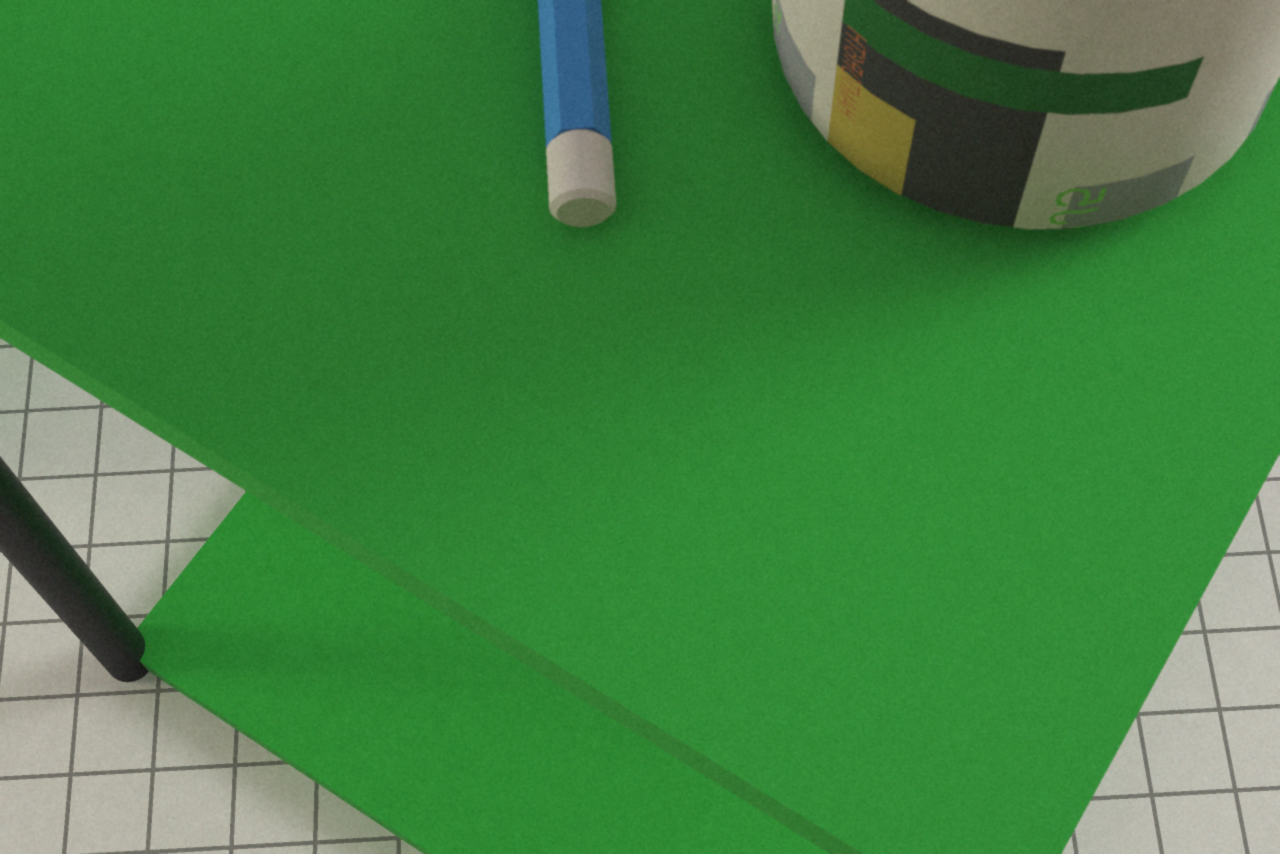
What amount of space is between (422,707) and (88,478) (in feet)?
0.438

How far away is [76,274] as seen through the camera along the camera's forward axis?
0.933 ft

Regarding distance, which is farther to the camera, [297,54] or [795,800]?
[297,54]

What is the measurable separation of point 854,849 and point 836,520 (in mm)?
47

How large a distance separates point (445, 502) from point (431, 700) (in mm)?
270

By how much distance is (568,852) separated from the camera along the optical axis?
50.7 centimetres

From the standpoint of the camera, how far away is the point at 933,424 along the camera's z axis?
270 mm

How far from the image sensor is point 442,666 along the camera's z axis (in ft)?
1.741

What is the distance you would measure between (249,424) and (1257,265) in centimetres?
15.3

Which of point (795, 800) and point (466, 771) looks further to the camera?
point (466, 771)

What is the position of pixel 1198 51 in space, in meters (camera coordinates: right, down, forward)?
(0.073, -0.049, 0.242)

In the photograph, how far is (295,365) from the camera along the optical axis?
0.277 m

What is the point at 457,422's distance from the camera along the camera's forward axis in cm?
27.2

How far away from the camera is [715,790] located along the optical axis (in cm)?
51.3

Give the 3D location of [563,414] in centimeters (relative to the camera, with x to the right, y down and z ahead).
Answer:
(-1.1, -0.2, 27.2)

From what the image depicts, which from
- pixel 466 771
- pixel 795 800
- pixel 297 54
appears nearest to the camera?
pixel 795 800

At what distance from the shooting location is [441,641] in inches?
21.03

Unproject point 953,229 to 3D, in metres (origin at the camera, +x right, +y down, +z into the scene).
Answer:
(0.048, -0.030, 0.284)

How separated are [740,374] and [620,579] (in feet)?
0.121

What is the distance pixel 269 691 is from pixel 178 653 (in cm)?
3.0

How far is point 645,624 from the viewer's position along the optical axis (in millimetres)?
258

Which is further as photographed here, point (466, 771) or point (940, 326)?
point (466, 771)

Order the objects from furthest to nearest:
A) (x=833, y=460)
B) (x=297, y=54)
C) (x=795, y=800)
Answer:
(x=297, y=54) > (x=833, y=460) > (x=795, y=800)
